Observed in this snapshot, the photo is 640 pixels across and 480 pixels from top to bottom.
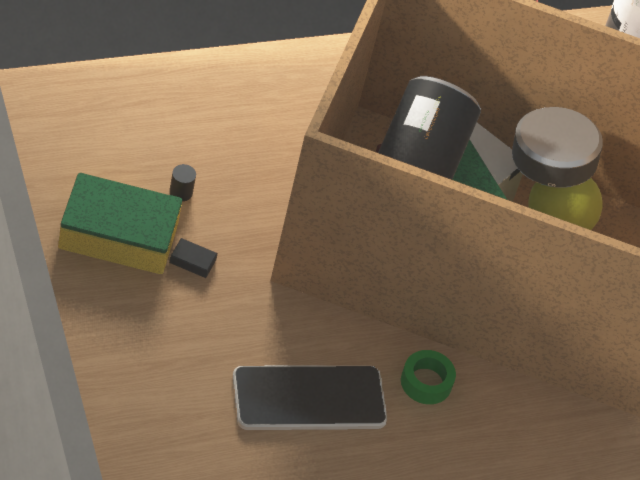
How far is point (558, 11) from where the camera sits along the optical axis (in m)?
2.165

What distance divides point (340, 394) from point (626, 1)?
57.3 centimetres

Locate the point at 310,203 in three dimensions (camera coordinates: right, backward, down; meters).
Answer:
(-0.009, -2.085, -0.034)

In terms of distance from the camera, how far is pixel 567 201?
7.174 ft

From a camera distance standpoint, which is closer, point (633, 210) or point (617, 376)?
point (617, 376)

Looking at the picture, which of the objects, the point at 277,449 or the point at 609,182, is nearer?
the point at 277,449

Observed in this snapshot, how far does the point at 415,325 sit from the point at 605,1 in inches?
61.41

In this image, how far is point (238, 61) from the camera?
2358 millimetres

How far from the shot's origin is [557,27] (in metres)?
2.171

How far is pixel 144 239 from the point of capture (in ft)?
7.038

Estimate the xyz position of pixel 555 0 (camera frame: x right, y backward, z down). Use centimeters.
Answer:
(37.5, -359.5, -38.2)

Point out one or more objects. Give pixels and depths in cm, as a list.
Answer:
- cap (183, 182): 220.8 cm

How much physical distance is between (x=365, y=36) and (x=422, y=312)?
26.8 cm

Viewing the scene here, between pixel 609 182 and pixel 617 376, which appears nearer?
pixel 617 376

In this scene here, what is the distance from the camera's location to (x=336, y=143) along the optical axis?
2.018m

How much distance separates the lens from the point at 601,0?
3611 mm

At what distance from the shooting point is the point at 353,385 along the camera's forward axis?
6.954ft

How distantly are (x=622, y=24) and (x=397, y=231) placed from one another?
0.475 meters
